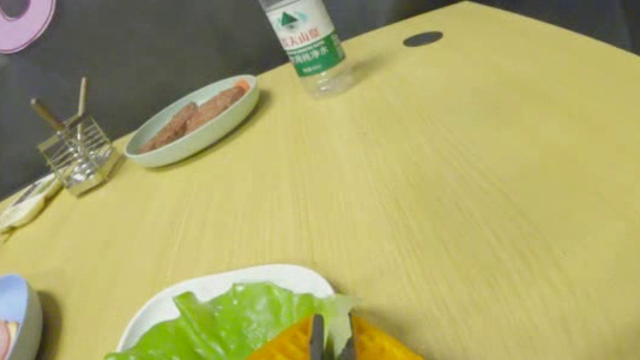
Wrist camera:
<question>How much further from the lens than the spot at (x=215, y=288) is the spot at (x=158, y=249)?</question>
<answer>The extra depth of the spot at (x=158, y=249) over the spot at (x=215, y=288) is 8.7 cm.</answer>
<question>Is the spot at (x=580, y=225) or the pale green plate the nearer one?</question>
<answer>Measured from the camera, the closer of the spot at (x=580, y=225) and the pale green plate is the spot at (x=580, y=225).</answer>
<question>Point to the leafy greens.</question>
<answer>(x=197, y=347)</answer>
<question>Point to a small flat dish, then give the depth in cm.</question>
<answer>(x=24, y=207), 56.2 cm</answer>
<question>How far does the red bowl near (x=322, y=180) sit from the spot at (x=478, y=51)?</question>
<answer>The camera can't see the red bowl from here.</answer>
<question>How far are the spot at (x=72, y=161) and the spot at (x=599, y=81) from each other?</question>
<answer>The distance of the spot at (x=72, y=161) from the spot at (x=599, y=81) is about 65.4 cm.</answer>
